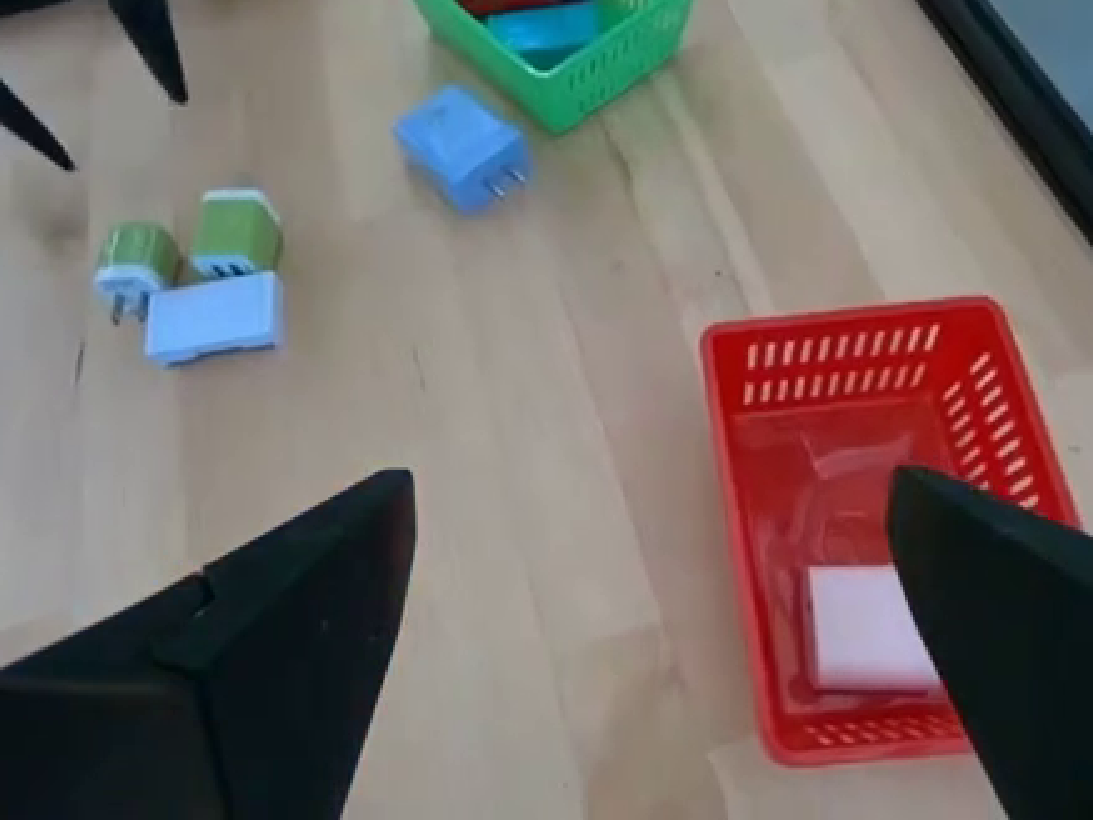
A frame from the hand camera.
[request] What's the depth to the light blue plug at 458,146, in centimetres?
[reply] I'd say 40.4 centimetres.
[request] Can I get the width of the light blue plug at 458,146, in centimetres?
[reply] Maybe 6.3 centimetres.
